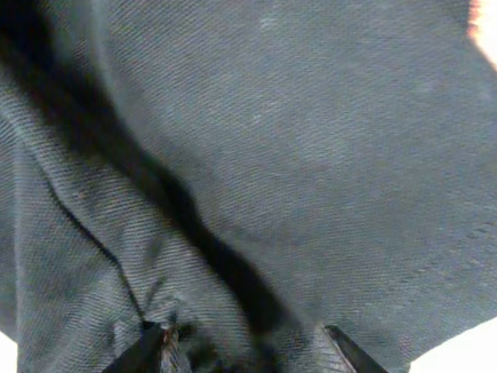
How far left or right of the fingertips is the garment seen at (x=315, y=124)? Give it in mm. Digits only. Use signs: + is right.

17

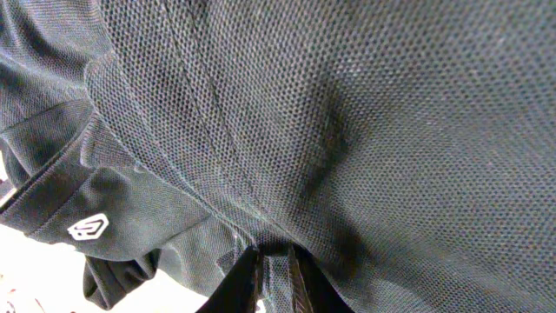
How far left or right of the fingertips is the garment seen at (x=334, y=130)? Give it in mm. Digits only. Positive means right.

15

